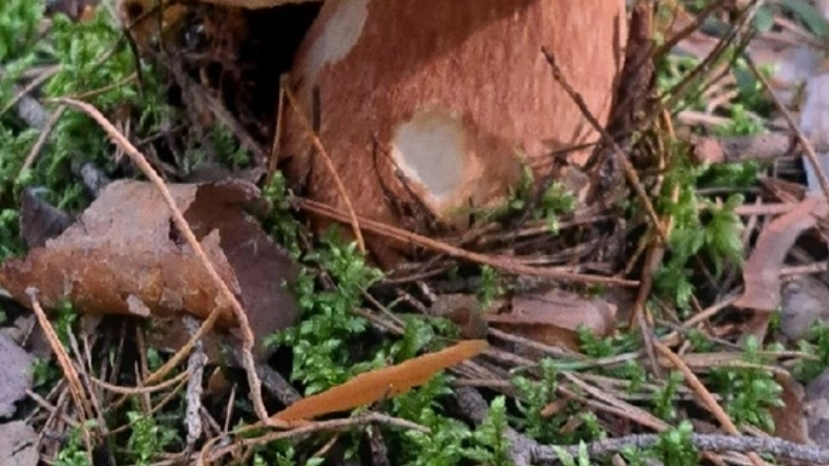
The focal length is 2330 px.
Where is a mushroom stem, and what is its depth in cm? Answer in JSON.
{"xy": [455, 86], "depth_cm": 37.8}
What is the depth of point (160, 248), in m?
0.378
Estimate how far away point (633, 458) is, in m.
0.353
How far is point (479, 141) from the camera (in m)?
0.385
